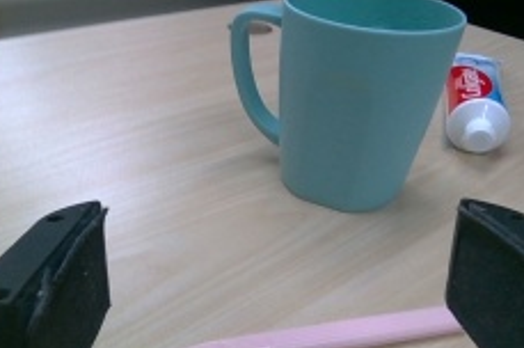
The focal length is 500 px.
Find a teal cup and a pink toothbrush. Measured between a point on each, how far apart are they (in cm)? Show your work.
Teal cup: at (371, 37), depth: about 20.7 cm
Pink toothbrush: at (275, 346), depth: about 18.9 cm
Offset across the image: about 13.0 cm
Depth offset = 20.7 - 18.9 = 1.8 cm
Total distance = sqrt(offset across the image^2 + depth offset^2) = sqrt(13.0^2 + 1.8^2) = 13.1 cm
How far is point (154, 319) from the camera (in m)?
0.205
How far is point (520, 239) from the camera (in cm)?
8.1
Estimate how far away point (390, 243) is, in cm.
25.1
